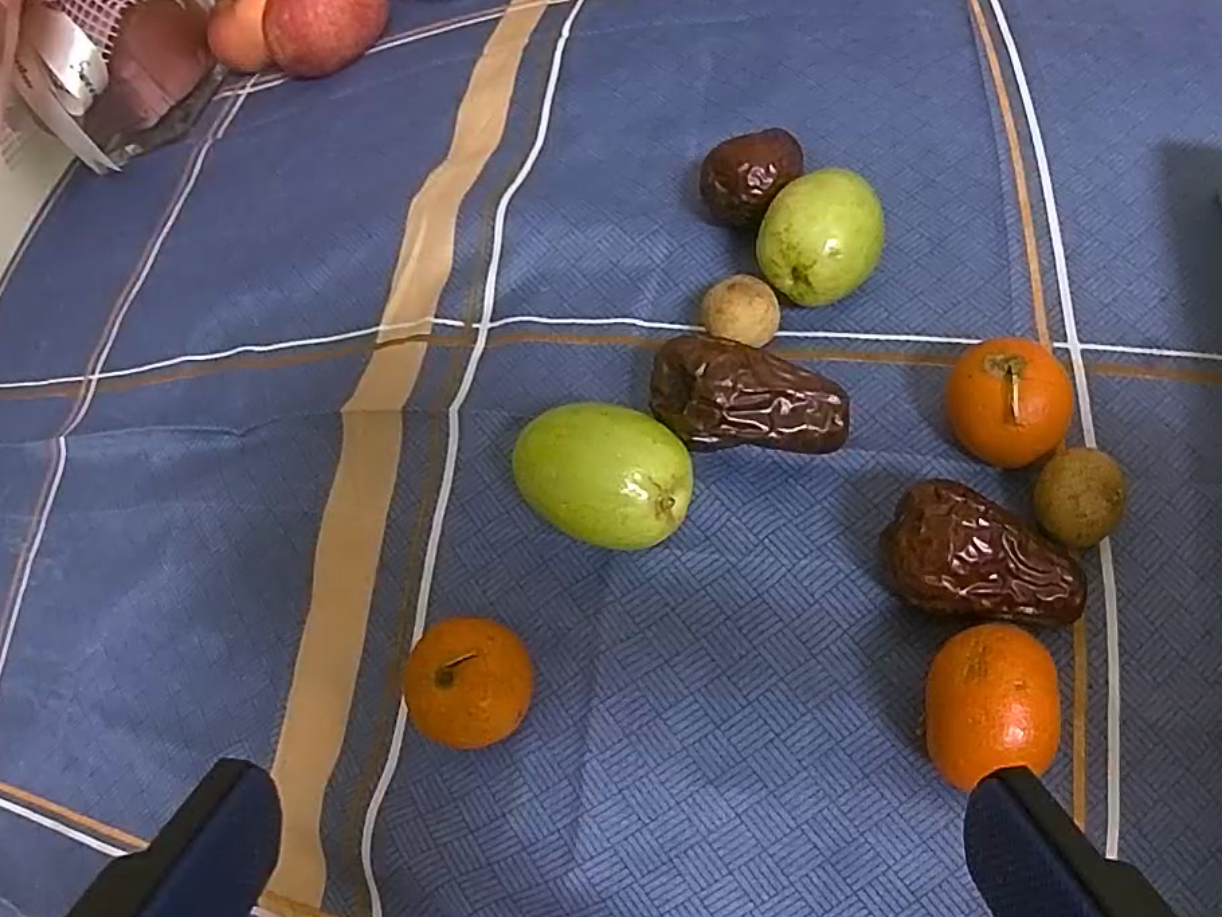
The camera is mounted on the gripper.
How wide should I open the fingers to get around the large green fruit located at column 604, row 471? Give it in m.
Looks like 0.050 metres.

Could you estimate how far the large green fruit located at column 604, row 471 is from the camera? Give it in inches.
It's 8.3 inches away.

